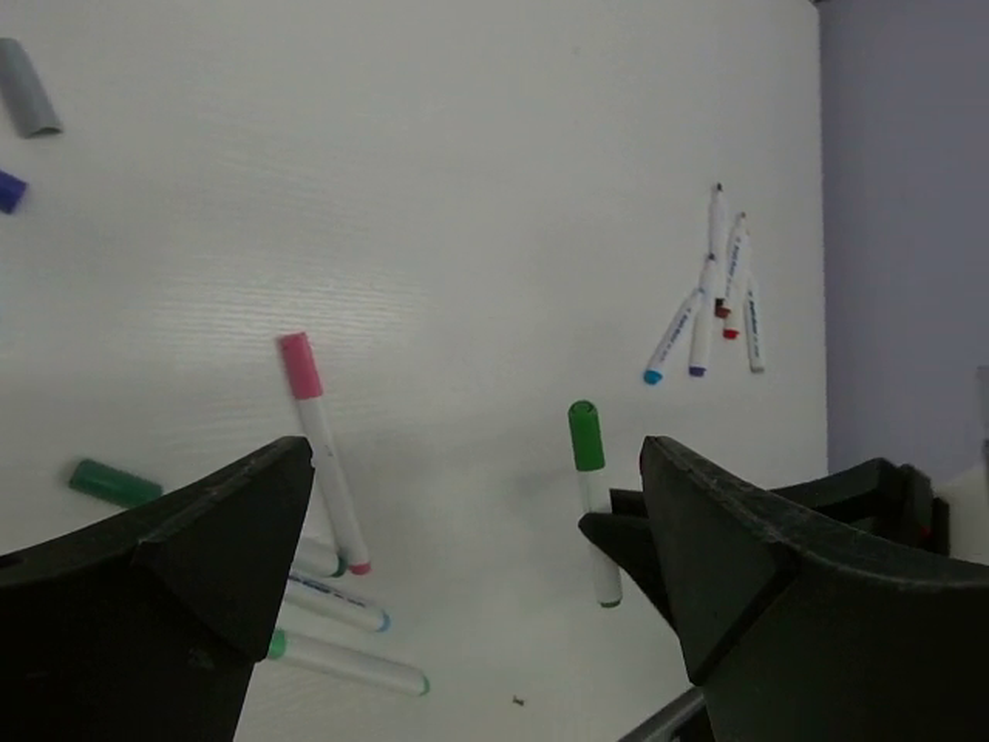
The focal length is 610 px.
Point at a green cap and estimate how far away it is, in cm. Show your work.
Position in the image: (584, 425)
Endpoints: (580, 400), (591, 471)
Size in the image = sqrt((591 - 580)^2 + (471 - 400)^2) = 72 px
Real size ≈ 3.1 cm
Distance from the camera = focal length * real size / size in the image = 610 * 3.1 / 72 = 26.3 cm
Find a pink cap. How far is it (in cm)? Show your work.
Position in the image: (297, 354)
Endpoints: (291, 333), (309, 398)
Size in the image = sqrt((309 - 291)^2 + (398 - 333)^2) = 67 px
Real size ≈ 3.1 cm
Distance from the camera = focal length * real size / size in the image = 610 * 3.1 / 67 = 28.2 cm
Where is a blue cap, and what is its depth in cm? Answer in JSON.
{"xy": [11, 186], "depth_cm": 20.4}
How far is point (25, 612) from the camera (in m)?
0.060
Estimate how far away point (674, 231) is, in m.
0.497
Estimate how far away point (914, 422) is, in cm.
69.7
